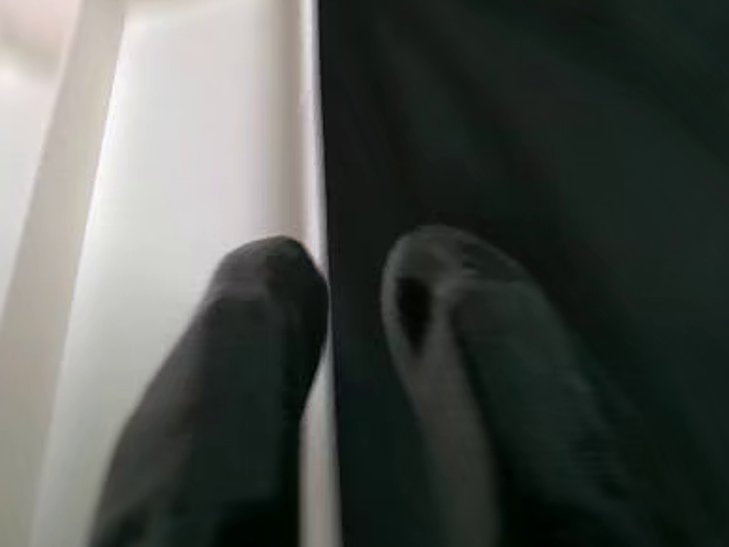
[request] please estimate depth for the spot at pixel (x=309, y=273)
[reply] 9.0 cm
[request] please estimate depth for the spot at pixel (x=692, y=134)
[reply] 23.0 cm
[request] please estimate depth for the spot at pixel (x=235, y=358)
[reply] 6.9 cm
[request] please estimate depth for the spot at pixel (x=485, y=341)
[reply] 7.2 cm
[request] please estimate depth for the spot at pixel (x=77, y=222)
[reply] 18.0 cm
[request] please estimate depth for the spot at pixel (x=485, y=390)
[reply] 6.8 cm
